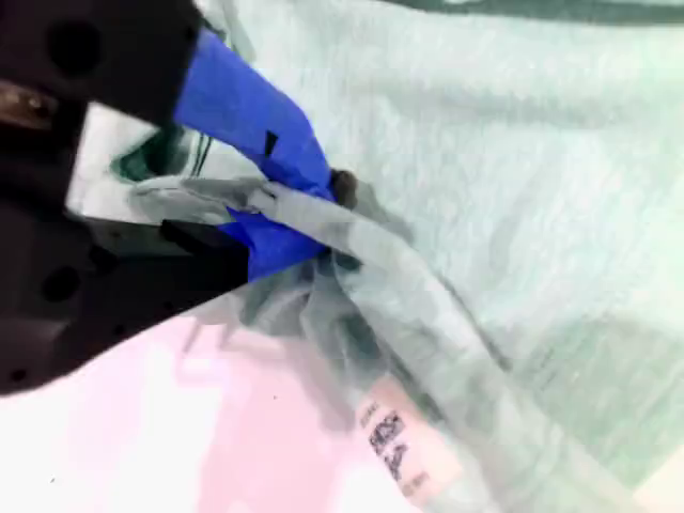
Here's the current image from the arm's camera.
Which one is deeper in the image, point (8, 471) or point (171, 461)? point (8, 471)
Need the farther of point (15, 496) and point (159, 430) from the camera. point (15, 496)
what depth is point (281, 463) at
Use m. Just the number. 0.130
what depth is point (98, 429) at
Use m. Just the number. 0.179
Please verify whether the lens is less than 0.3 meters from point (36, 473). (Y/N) Y
